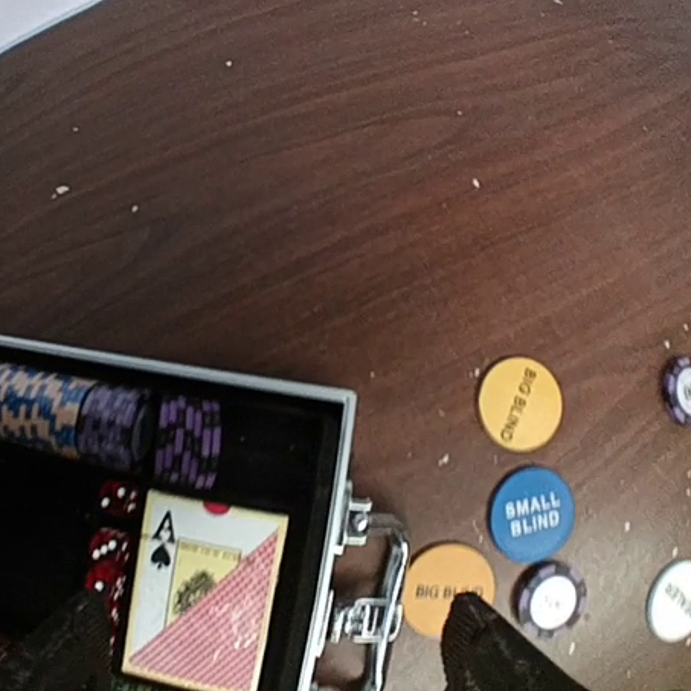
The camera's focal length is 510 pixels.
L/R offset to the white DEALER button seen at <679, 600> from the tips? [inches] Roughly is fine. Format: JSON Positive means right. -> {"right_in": 9}
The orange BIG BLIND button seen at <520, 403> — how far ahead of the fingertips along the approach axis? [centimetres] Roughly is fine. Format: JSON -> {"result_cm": 15}
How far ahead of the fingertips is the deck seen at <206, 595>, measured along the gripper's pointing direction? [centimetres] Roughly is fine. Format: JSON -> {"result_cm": 9}
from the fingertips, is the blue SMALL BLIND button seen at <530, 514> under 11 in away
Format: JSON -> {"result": true}
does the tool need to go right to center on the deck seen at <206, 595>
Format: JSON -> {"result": false}
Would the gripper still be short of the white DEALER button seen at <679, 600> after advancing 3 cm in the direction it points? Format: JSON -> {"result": true}
